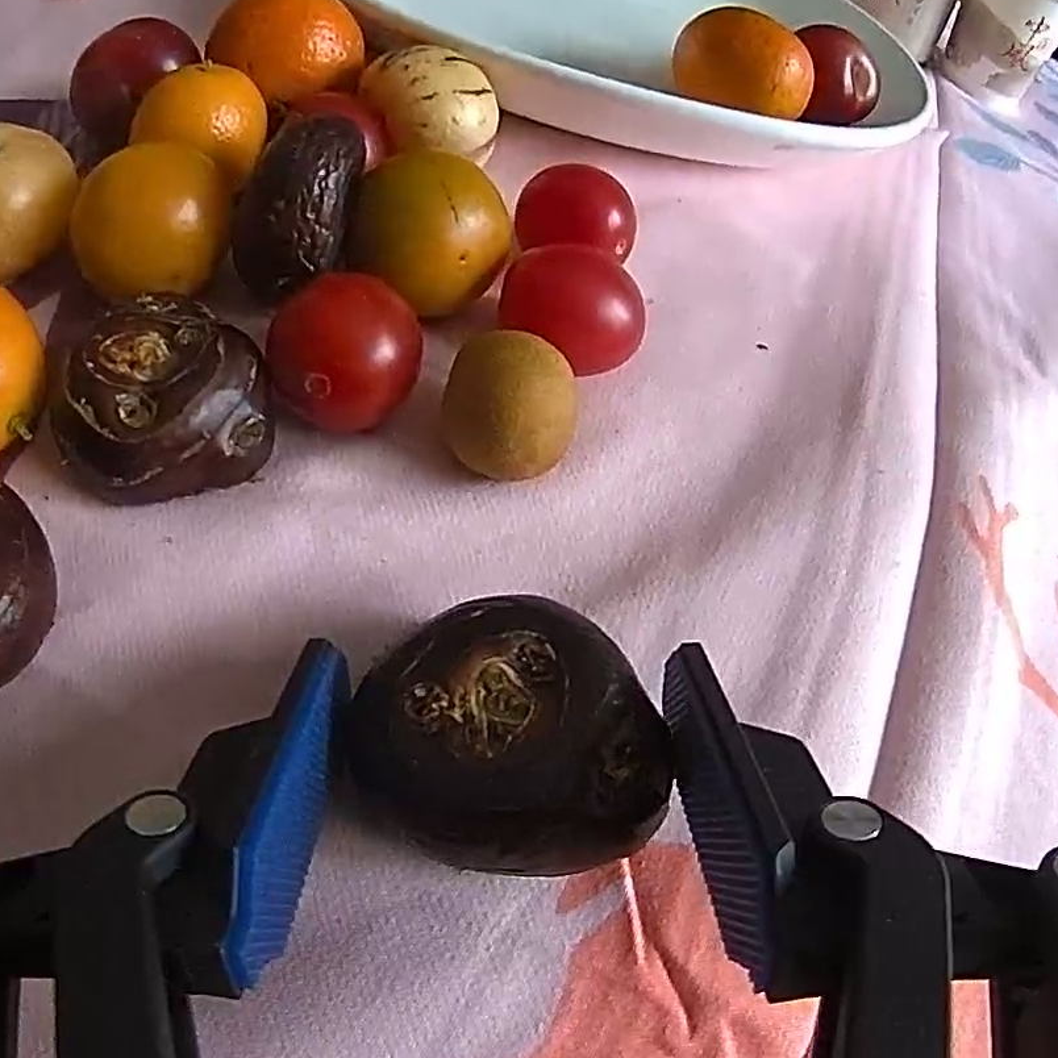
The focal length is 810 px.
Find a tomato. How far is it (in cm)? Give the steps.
Position in the image: (345, 338)
Edge pixels: (288, 406), (399, 295)
Size in pixels = sqrt((399 - 288)^2 + (406 - 295)^2) = 157 px
Actual size ≈ 2.9 cm
Distance = focal length * actual size / size in pixels = 810 * 2.9 / 157 = 15.0 cm
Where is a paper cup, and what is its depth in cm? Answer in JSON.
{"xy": [1017, 17], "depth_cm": 32.6}
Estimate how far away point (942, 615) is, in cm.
15.3
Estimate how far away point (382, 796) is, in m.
0.104
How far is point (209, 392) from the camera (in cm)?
13.5
